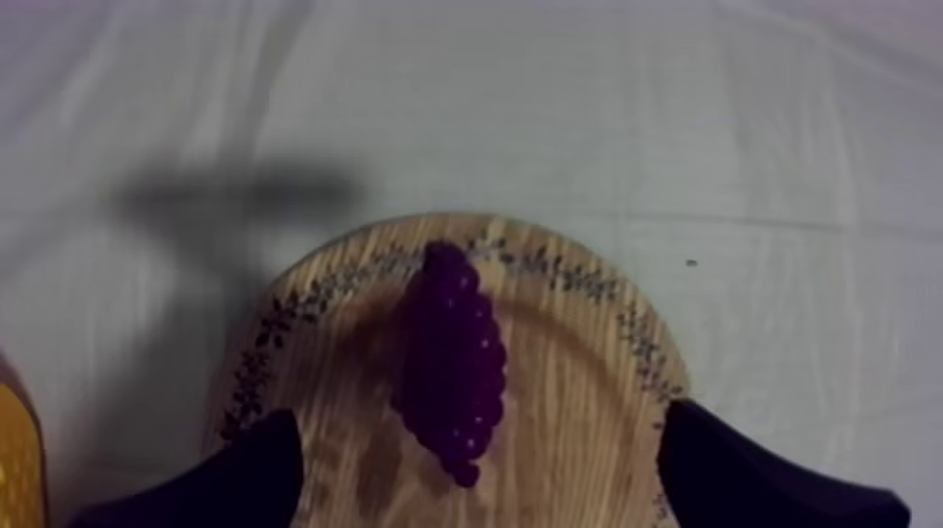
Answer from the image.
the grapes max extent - 14.3cm
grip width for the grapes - 7.1cm
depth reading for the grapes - 34.3cm
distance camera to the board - 36.2cm
